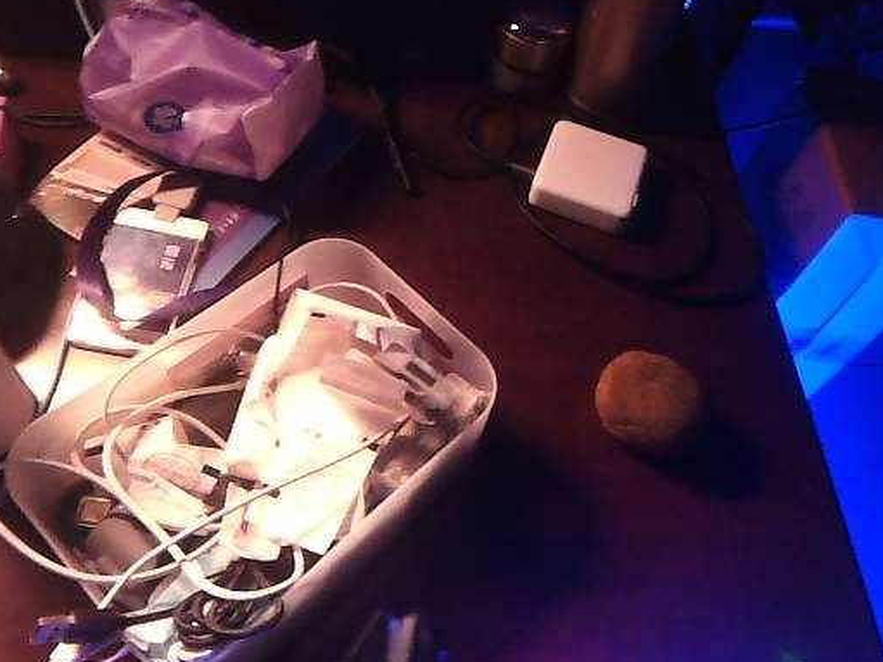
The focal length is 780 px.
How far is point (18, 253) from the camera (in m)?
0.505
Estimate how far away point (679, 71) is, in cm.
72.7
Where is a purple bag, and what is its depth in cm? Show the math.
Location: (222, 102)
Edge pixels: (174, 162), (223, 25)
Size in pixels = sqrt((223 - 174)^2 + (162 - 25)^2) = 145 px
Physical size ≈ 9.9 cm
Distance = focal length * physical size / size in pixels = 780 * 9.9 / 145 = 53.3 cm
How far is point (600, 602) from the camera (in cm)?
46.3
